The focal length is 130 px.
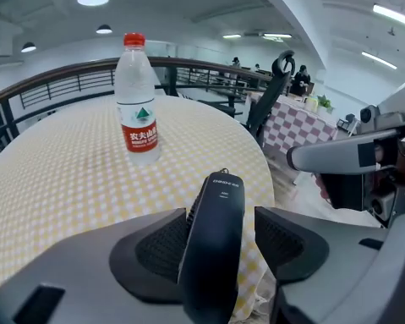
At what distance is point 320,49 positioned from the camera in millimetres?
1802

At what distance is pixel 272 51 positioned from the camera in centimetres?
374.2

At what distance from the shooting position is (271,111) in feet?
3.628

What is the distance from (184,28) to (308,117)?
6466 mm

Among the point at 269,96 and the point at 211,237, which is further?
the point at 269,96

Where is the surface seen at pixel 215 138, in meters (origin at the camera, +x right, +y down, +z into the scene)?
(0.038, -0.067, 0.358)

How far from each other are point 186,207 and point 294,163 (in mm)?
159

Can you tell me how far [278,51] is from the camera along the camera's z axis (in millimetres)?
3565

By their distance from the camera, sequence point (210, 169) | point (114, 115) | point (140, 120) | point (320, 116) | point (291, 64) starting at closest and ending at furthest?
point (140, 120) < point (210, 169) < point (114, 115) < point (291, 64) < point (320, 116)

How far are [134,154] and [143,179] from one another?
4.9cm

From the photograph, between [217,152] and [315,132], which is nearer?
[217,152]

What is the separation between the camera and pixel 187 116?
466 millimetres

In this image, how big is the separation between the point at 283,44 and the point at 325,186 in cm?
657.9

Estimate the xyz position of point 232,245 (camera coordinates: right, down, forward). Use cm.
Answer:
(2.6, 8.0, 10.9)

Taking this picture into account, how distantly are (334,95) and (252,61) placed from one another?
3.988 metres

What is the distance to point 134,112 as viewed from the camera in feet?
0.580

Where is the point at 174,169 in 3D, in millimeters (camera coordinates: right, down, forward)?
(-55, 15, 252)

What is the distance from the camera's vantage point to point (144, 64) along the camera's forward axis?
150 mm

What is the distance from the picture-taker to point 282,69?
53.4 cm

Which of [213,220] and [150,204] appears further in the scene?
[150,204]

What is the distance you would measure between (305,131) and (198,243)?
4.193 feet

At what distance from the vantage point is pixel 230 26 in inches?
139.73

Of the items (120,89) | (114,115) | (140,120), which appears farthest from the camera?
(114,115)
